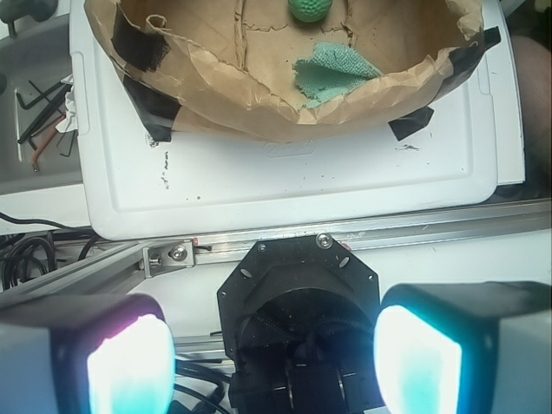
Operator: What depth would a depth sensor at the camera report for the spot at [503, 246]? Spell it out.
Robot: Twenty-seven centimetres.
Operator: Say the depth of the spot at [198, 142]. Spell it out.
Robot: Twenty-eight centimetres.
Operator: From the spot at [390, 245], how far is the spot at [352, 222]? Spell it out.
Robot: Four centimetres.
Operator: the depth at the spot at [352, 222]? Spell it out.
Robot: Twenty-eight centimetres.
